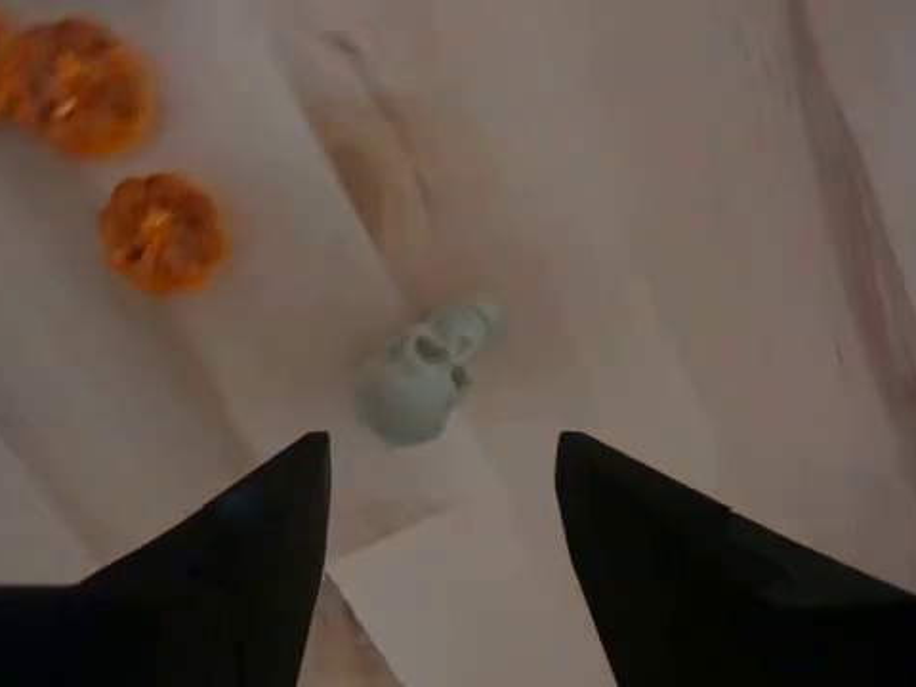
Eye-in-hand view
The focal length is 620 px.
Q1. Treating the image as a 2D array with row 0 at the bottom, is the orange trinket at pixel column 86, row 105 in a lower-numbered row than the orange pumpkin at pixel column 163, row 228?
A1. no

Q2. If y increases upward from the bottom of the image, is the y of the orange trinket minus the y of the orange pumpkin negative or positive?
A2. positive

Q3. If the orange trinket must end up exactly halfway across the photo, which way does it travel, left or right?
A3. right

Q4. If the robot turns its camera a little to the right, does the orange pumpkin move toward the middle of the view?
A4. no

